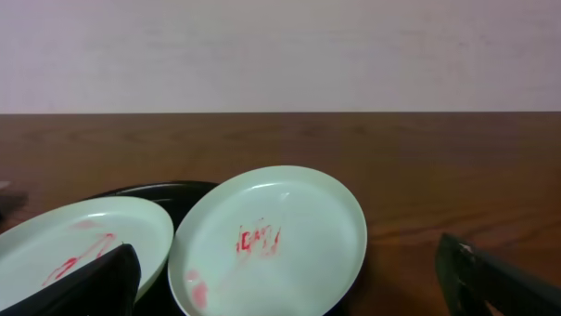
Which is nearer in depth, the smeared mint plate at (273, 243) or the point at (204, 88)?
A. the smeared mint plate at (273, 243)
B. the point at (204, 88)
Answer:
A. the smeared mint plate at (273, 243)
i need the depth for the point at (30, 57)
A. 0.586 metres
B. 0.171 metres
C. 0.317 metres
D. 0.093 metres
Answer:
A. 0.586 metres
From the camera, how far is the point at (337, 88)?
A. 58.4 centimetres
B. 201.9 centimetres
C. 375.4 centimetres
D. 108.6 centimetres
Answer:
A. 58.4 centimetres
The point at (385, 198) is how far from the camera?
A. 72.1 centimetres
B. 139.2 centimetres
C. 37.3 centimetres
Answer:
C. 37.3 centimetres
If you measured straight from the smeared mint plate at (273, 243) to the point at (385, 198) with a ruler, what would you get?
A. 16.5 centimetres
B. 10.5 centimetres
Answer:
A. 16.5 centimetres
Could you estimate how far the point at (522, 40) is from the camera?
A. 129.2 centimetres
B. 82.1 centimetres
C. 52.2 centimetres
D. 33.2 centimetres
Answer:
C. 52.2 centimetres
